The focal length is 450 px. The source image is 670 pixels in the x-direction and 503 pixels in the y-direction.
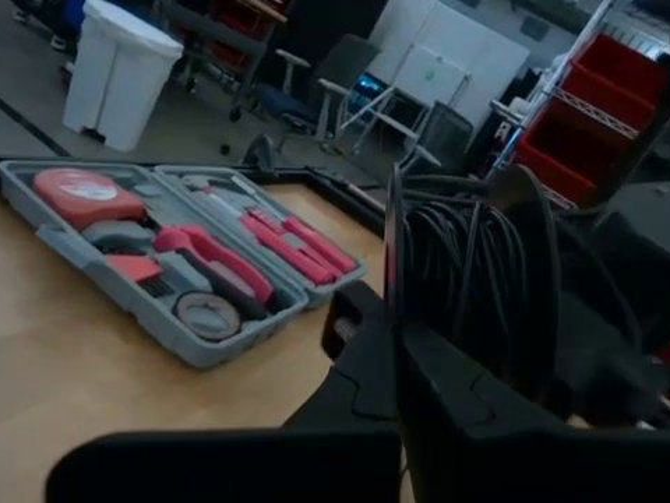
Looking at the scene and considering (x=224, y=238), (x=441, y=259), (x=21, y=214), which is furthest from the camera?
(x=224, y=238)

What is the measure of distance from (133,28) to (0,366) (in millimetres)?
2473

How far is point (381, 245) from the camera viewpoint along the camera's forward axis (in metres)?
0.648

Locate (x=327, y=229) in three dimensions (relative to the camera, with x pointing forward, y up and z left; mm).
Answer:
(587, 28, 10)

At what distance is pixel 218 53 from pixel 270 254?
3607 millimetres

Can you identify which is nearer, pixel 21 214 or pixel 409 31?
pixel 21 214

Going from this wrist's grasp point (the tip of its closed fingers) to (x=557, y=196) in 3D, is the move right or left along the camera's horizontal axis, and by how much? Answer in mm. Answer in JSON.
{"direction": "right", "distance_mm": 837}

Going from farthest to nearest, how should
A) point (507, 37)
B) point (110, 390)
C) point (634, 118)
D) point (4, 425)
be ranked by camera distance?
point (507, 37)
point (634, 118)
point (110, 390)
point (4, 425)

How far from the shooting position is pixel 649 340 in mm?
210

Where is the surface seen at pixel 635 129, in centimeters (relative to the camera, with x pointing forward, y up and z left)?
(157.6, 44.1, -108.7)

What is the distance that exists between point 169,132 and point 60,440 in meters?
3.053

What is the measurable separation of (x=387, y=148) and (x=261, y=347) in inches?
195.82

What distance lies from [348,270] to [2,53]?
10.946ft

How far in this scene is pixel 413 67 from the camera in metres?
4.644

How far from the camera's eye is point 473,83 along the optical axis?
4.431 meters

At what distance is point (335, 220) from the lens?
2.093 ft

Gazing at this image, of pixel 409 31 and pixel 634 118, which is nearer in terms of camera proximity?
pixel 634 118

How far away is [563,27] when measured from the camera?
4141 millimetres

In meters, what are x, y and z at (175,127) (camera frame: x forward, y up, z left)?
(3.070, 0.826, 1.068)

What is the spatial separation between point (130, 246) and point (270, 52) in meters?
3.538

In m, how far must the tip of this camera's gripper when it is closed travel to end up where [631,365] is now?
0.119

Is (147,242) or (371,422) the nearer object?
(371,422)

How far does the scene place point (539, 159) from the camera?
5.629ft

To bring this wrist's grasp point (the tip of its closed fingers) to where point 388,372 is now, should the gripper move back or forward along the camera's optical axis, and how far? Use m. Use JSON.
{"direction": "back", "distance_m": 0.035}

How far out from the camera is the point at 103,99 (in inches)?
92.70

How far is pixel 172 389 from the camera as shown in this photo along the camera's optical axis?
0.249m

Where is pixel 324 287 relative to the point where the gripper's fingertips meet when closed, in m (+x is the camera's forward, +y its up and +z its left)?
(0.284, -0.011, 0.024)
